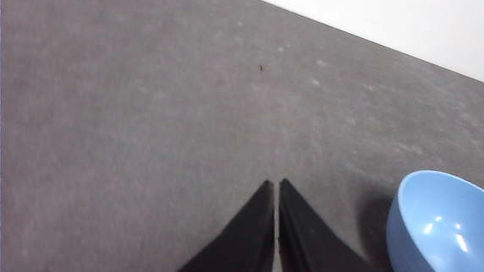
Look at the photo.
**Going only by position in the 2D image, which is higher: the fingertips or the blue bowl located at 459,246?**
The fingertips

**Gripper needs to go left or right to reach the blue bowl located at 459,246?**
right

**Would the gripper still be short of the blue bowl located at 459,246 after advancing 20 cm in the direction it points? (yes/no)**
No

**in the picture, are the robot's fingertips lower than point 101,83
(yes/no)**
Yes

